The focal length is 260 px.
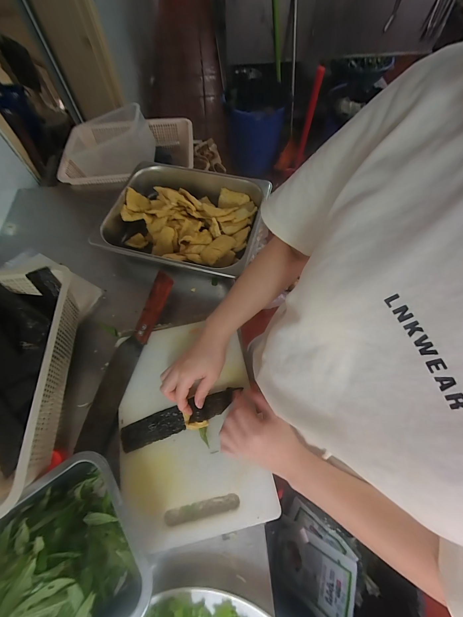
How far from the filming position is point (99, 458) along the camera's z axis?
0.339 meters

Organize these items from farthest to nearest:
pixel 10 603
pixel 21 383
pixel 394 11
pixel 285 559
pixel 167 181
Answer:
pixel 394 11
pixel 285 559
pixel 167 181
pixel 21 383
pixel 10 603

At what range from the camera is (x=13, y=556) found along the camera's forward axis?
0.297 metres

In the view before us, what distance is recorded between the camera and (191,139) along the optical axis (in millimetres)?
783

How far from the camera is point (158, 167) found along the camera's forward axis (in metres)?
0.595

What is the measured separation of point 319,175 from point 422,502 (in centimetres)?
28.1

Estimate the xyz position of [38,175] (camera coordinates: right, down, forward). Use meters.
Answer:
(-0.522, -0.360, 0.697)

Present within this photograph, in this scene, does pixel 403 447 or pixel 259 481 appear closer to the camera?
pixel 403 447

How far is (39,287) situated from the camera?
1.448ft

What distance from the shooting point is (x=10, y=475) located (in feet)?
1.187

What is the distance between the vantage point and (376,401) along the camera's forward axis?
0.647 feet

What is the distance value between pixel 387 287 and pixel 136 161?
80.0 cm

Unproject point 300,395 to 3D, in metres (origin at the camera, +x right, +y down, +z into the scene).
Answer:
(0.073, 0.093, 0.274)

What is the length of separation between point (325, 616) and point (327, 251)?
0.994 m

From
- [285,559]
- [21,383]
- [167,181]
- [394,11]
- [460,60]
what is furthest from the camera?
[394,11]

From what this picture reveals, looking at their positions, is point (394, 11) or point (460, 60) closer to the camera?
point (460, 60)

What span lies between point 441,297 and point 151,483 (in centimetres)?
41.5

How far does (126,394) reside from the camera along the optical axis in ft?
1.379

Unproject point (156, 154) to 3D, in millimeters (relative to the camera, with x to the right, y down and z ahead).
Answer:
(-222, -453, 756)

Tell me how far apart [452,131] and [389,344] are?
138mm

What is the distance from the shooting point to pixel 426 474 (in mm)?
165

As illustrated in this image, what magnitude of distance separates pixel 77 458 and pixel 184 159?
2.694ft
